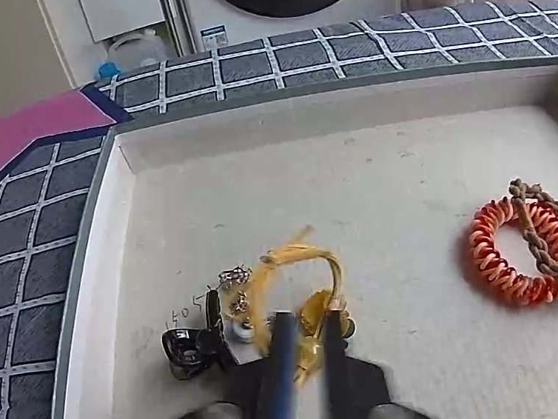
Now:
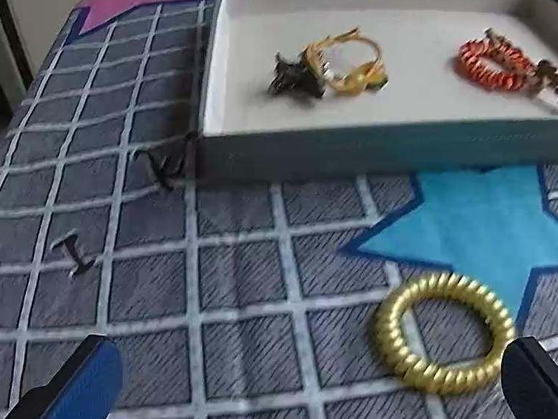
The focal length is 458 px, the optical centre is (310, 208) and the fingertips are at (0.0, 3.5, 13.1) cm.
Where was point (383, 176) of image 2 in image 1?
out of view
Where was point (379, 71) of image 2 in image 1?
[341, 313]
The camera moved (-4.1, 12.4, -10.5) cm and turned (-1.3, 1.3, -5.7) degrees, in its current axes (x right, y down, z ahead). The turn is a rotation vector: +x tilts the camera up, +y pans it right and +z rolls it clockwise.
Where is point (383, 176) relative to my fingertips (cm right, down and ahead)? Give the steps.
In image 1: out of view, so can't triangulate
Depth by eye ≈ 23.3 cm
Right of the camera = (x − centre x) × depth / focal length = (383 − 310) × 23.3 / 458 = 3.7 cm
Down from the camera = (y − centre y) × depth / focal length = (176 − 208) × 23.3 / 458 = -1.6 cm
Offset = (right, down, depth) − fingertips = (3.7, -1.6, 23.3) − (0.0, 3.5, 13.1) = (3.7, -5.1, 10.2) cm
Between the fingers? no
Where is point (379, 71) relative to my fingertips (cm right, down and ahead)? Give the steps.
In image 1: (341, 313)
Lens distortion: small
Corrected for the turn = (341, 313) rotated by (1.3, -1.3, 5.7) degrees = (320, 304)
Disparity in y = 304 − 71 = 233 px
Pixels from centre = 304 − 208 = 96 px
Depth = (focal length × move down − pixels from centre × move ahead) / disparity = (458 × 12.4 − 96 × (-10.5)) / 233 = (5679.2 − (-1008)) / 233 = 6687.2 / 233 = 28.7 cm
Right of the camera ≈ 4.5 cm
Down from the camera ≈ -8.9 cm
Offset = (right, down, depth) − fingertips = (4.5, -8.9, 28.7) − (0.0, 3.5, 13.1) = (4.5, -12.4, 15.6) cm
Between the fingers? no
